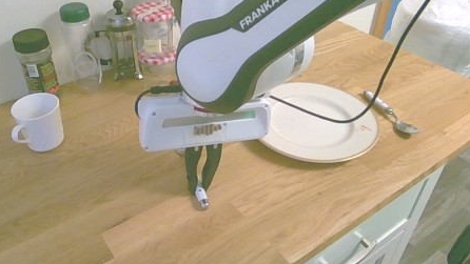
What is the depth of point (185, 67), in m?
0.42
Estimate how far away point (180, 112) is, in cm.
57.7
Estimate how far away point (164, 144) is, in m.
0.60
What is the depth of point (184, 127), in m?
0.59
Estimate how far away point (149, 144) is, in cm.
58.9
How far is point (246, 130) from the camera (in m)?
0.62
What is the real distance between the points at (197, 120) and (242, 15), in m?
0.25
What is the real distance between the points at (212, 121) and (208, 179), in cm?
11.1
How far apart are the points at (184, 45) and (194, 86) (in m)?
0.04
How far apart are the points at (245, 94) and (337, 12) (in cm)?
11.8
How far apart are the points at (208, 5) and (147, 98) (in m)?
0.15
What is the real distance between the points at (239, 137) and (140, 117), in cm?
15.4
